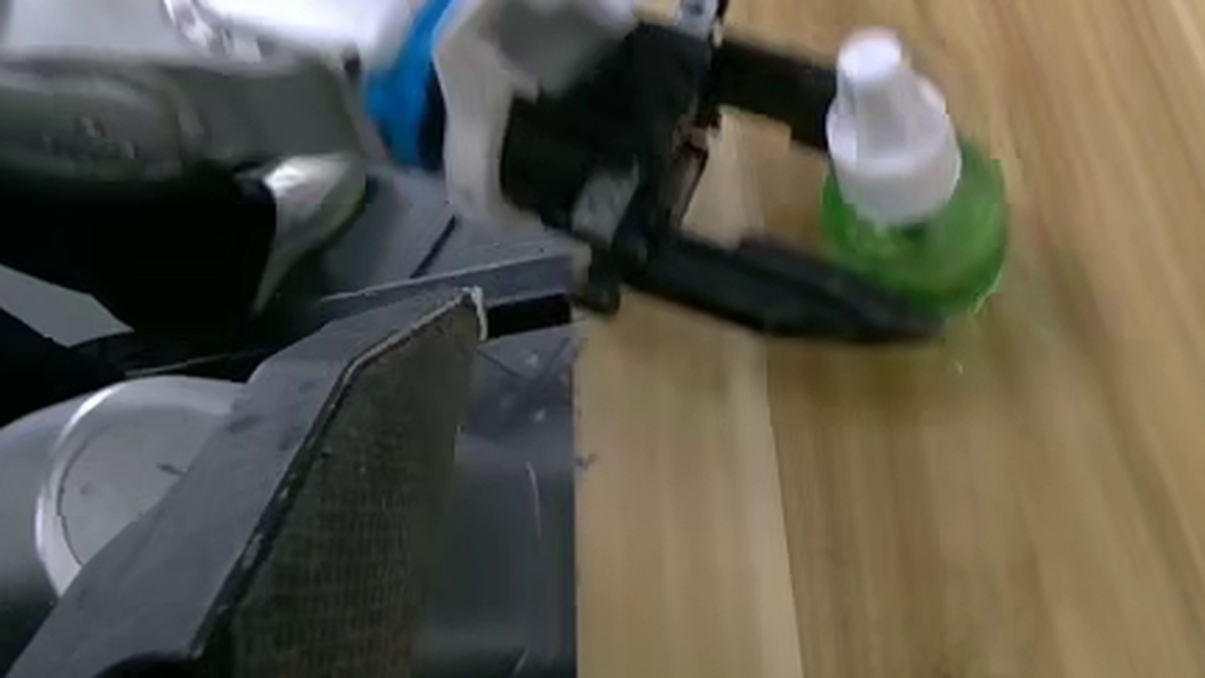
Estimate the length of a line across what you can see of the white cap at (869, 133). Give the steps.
Actual size ≈ 2.9 cm
Opposite edges: (829, 147), (943, 109)
Apparent size = √((943 - 829)² + (147 - 109)²) = 120 px
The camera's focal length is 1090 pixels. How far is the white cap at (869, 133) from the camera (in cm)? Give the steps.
Distance from the camera = focal length × actual size / apparent size = 1090 × 2.9 / 120 = 26.3 cm
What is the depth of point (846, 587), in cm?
28.1
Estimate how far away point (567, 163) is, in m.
0.266
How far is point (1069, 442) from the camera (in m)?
0.287
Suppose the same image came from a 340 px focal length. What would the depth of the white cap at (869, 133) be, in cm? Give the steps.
Distance from the camera = focal length × actual size / apparent size = 340 × 2.9 / 120 = 8.2 cm
